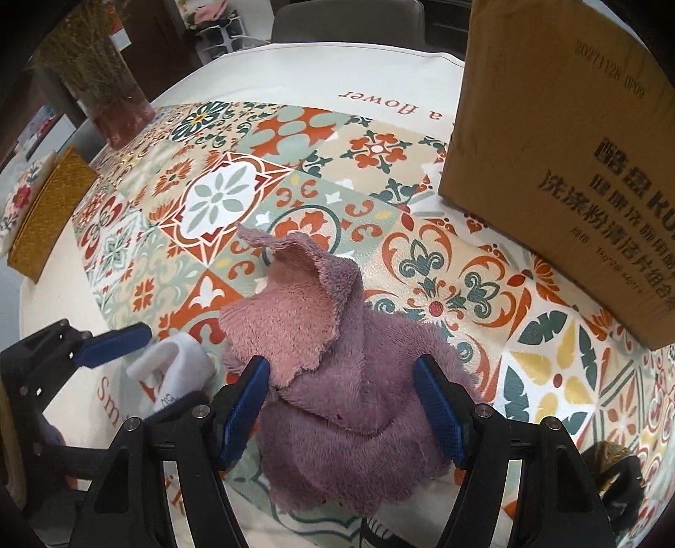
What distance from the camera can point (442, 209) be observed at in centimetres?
15.6

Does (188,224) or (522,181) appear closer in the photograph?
(522,181)

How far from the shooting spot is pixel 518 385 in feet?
0.361

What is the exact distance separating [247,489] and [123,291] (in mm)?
185

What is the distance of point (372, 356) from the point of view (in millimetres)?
114

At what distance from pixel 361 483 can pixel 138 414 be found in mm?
157

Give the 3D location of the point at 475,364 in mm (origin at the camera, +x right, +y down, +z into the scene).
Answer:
(69, 38, 119)

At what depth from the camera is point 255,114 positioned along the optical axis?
0.236m

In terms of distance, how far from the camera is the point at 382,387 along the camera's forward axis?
0.350 feet

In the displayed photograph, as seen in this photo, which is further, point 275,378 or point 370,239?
point 370,239

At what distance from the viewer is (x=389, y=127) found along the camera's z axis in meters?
0.196

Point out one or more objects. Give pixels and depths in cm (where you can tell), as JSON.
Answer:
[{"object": "woven yellow mat", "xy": [47, 211]}, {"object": "white cloth", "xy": [177, 363], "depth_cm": 10.7}]

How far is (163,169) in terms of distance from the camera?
0.225 metres

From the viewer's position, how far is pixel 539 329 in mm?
119

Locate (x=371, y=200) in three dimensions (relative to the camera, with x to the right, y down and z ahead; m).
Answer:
(0.020, -0.060, 0.164)

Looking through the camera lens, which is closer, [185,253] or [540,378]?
[540,378]

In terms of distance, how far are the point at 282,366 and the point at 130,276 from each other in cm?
17.7

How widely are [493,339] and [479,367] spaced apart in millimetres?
18
